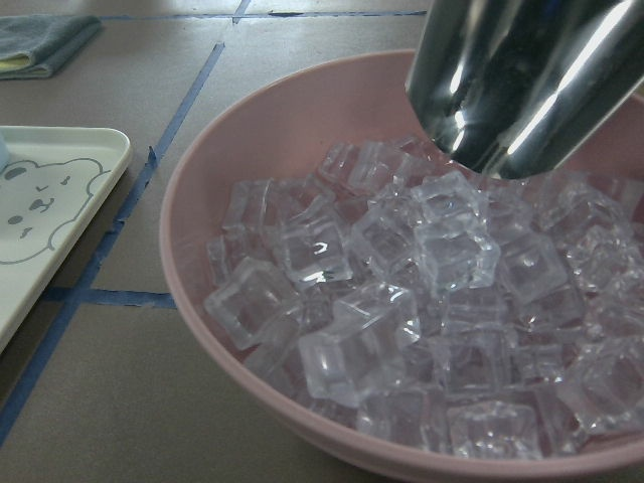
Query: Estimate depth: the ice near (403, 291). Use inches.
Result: 6.8
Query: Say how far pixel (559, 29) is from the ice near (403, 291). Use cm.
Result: 9.6
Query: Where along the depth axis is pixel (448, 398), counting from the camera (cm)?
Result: 14.6
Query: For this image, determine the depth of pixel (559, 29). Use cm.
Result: 11.4
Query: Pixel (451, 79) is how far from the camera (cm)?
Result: 13.9
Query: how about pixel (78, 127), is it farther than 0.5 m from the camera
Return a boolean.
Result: false
